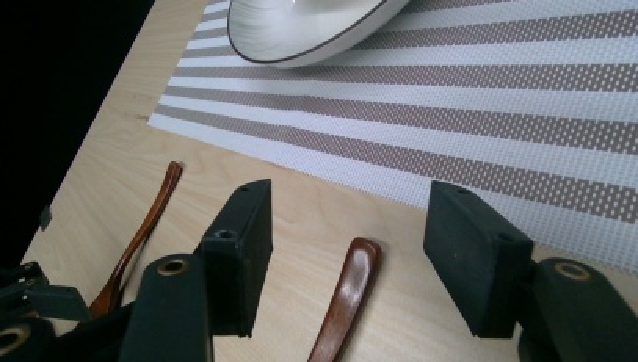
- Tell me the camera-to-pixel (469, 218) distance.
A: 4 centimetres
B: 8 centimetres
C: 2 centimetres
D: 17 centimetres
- B
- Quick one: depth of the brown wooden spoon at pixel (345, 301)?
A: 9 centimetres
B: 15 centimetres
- B
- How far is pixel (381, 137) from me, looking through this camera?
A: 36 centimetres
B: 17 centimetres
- B
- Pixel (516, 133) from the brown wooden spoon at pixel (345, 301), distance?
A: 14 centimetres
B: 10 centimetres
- B
